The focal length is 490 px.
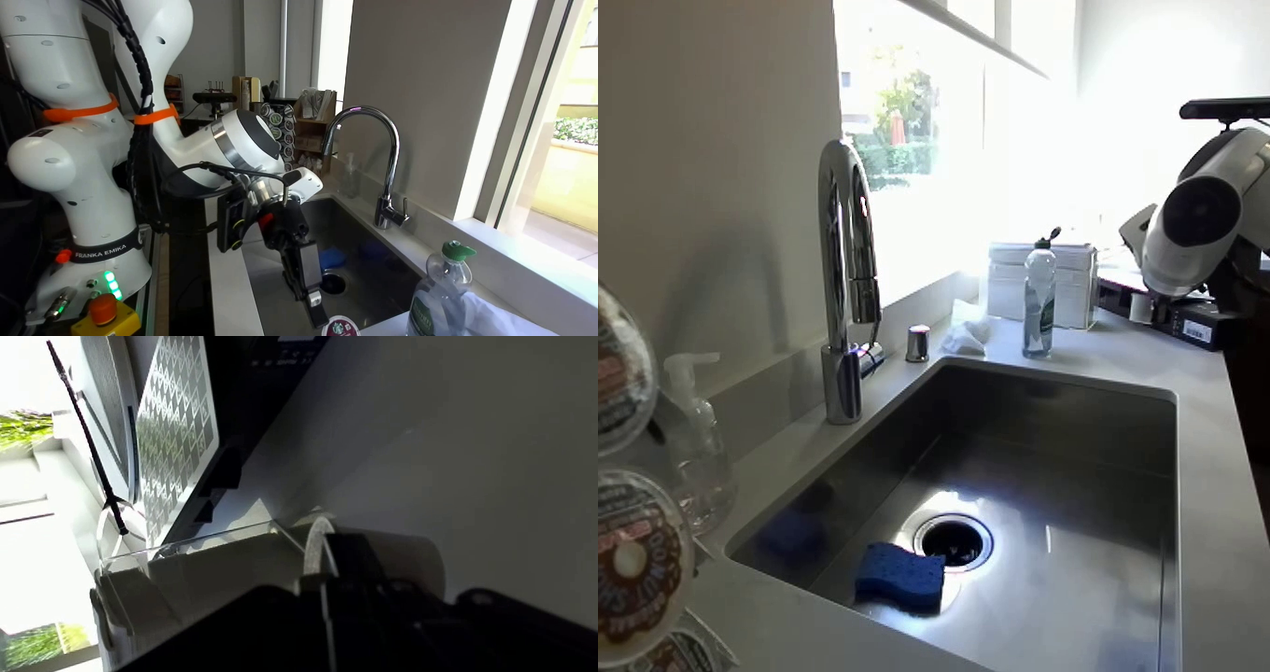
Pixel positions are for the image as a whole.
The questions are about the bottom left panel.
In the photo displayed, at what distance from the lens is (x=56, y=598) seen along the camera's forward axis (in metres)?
1.534

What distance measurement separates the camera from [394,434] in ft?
1.122

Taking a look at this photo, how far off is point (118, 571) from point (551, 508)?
1.061ft

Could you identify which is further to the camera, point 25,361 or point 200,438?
point 25,361

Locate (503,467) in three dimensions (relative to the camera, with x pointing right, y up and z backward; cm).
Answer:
(11.1, 2.0, -27.8)

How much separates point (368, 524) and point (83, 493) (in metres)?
1.366

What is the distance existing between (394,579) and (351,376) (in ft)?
0.858

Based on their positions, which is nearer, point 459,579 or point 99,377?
point 459,579

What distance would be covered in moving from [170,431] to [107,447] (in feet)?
2.148

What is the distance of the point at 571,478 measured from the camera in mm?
249

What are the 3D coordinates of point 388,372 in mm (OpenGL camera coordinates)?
(60, 89, -336)

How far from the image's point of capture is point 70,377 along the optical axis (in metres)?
1.257

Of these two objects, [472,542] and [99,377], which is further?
[99,377]

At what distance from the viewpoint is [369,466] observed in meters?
0.370

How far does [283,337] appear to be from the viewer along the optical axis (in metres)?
0.354

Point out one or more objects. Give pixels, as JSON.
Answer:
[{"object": "pod", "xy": [406, 560]}]

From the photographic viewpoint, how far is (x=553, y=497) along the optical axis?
10.15 inches

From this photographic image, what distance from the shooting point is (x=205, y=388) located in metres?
0.372
